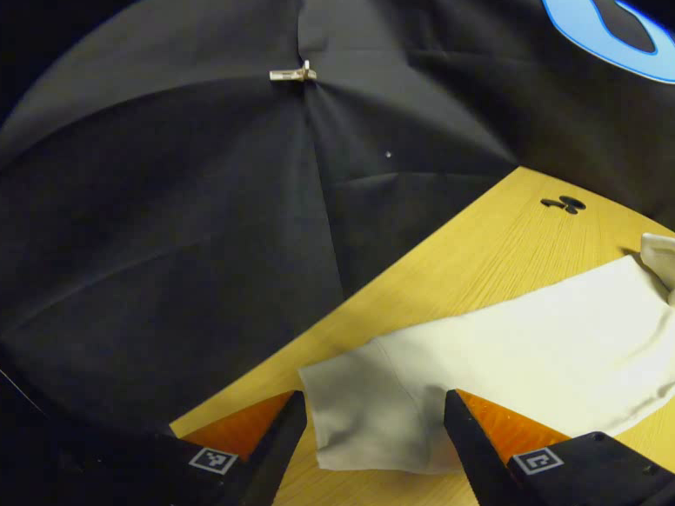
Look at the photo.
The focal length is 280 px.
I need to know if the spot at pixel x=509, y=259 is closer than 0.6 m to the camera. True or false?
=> true
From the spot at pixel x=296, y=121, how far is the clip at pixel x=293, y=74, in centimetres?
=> about 11.4 cm
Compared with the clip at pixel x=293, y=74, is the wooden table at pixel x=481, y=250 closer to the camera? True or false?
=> true
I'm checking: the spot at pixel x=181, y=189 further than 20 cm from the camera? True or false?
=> true
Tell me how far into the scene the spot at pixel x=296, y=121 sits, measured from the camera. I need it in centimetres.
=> about 48.0 cm
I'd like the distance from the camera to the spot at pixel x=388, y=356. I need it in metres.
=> about 0.186 m
